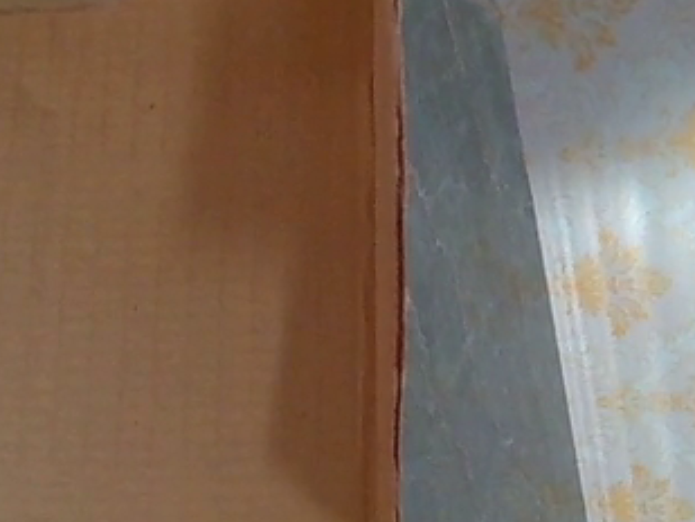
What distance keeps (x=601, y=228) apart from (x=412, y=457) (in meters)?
0.18

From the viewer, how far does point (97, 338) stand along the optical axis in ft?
0.44

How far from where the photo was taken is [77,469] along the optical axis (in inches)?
5.12

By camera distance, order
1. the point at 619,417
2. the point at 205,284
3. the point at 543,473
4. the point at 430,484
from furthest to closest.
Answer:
the point at 619,417 → the point at 543,473 → the point at 430,484 → the point at 205,284

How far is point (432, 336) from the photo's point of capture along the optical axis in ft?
1.13

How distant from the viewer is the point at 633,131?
0.42m

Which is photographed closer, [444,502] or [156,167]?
[156,167]

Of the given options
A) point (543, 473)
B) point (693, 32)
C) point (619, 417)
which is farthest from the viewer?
point (619, 417)

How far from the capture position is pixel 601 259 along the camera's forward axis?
45.0 centimetres

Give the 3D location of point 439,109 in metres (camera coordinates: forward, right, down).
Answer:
(0.359, 0.038, -0.061)

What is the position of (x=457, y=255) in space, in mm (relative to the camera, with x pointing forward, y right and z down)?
(369, 47, -2)

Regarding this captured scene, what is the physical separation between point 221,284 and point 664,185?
336 millimetres

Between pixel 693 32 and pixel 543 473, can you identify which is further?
pixel 543 473

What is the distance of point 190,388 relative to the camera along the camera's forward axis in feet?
0.43

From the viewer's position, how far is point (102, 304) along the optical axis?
5.31 inches

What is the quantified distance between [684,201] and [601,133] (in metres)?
0.05

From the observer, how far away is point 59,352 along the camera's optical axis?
13.4 centimetres

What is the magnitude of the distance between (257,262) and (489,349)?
0.28m

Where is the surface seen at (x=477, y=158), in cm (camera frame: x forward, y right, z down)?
(39.0, 5.8, -4.5)

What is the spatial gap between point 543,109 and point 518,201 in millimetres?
47

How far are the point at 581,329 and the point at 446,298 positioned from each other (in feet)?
0.48

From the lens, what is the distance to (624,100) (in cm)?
41.2
